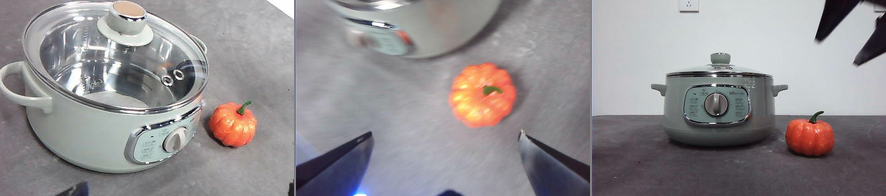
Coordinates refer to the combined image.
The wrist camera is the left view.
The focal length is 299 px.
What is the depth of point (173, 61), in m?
0.494
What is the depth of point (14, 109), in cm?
46.8
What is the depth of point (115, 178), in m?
0.433
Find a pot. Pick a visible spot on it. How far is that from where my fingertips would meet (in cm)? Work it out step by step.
Where the fingertips would meet: pixel (190, 190), depth ≈ 13.3 cm
Pot: pixel (92, 135), depth ≈ 35.5 cm
Forward = object depth − fingertip depth = 35.5 − 13.3 = 22.2 cm
Right of the fingertips ≈ -11.5 cm
Down from the fingertips ≈ -2.0 cm
Total distance = √(forward² + right² + down²) = √(22.2² + (-11.5)² + (-2.0)²) = 25.1 cm
